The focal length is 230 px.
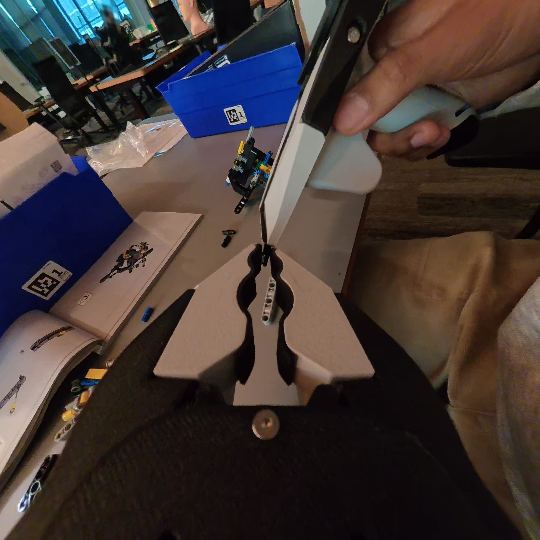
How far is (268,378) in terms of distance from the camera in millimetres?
166

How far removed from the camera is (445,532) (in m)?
0.037

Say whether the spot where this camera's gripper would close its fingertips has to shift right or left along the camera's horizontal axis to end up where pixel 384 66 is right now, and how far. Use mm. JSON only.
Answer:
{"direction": "right", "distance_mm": 54}

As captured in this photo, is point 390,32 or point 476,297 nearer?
point 390,32

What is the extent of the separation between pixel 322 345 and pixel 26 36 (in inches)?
314.56

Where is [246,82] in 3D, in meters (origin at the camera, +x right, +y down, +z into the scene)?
(-0.038, -0.310, 0.375)

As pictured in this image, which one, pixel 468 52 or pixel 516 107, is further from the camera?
pixel 516 107

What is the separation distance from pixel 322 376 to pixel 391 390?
0.018m

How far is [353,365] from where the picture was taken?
6.7cm

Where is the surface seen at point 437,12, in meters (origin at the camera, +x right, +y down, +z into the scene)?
(0.079, -0.121, 0.106)

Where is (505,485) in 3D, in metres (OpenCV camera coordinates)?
(0.128, 0.117, 0.124)

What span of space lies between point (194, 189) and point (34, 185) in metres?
0.184

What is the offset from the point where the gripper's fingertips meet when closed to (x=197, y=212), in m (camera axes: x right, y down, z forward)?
(-0.105, -0.068, 0.173)

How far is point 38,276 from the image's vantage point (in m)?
0.264

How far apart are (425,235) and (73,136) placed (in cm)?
516.0

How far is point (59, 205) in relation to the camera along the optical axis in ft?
0.875

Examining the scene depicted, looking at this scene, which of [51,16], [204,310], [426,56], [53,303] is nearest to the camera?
[204,310]

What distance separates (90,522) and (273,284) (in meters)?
0.177

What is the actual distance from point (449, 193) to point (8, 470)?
60.64 inches

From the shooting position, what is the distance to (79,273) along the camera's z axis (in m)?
0.302

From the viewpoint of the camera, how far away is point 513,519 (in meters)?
0.115

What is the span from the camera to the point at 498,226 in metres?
0.955

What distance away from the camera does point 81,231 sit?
294mm

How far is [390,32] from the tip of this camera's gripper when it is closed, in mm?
131

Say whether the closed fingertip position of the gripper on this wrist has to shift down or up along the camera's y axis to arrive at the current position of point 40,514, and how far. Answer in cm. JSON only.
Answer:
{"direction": "down", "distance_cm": 5.9}

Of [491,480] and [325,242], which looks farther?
[325,242]

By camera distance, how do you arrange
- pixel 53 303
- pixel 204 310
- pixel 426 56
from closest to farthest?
pixel 204 310
pixel 426 56
pixel 53 303
